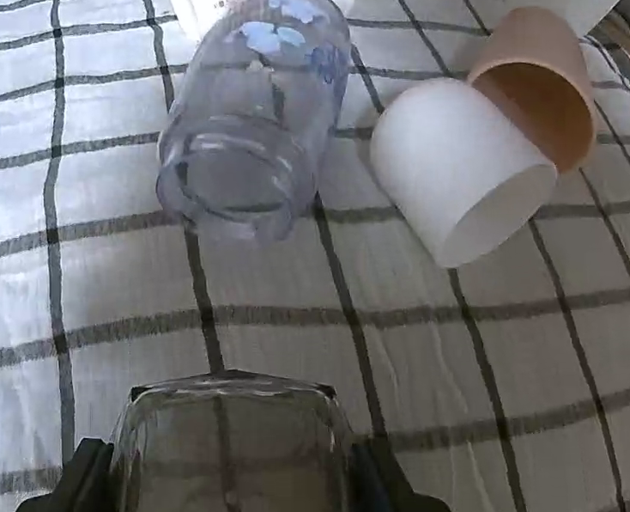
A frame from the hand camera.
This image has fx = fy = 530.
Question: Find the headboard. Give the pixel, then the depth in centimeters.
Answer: I can't find the headboard in this picture.

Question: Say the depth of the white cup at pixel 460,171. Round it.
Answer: Maybe 18 cm.

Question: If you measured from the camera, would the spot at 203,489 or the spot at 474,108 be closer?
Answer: Should be the spot at 203,489.

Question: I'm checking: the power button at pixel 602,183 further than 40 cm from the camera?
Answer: I'd need a view that shows the power button, and this one doesn't.

